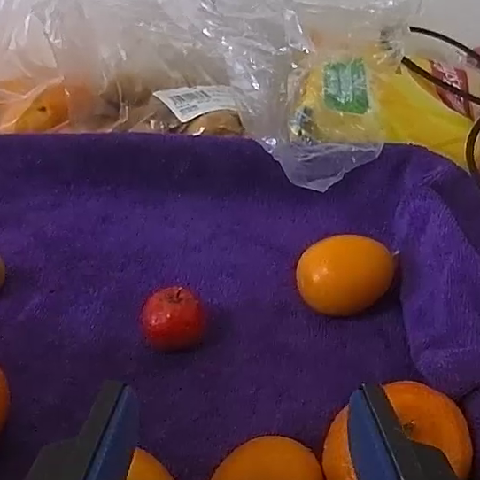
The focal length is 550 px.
Which is longer, physically speaking: the smooth small orange at 343,272 or the small red apple at 175,320?
the smooth small orange
which way does the smooth small orange at 343,272 need to move to get to the purple towel at 91,220? left or right?
left
Looking at the picture, would you say the small red apple at 175,320 is left or right of the purple towel at 91,220?
right
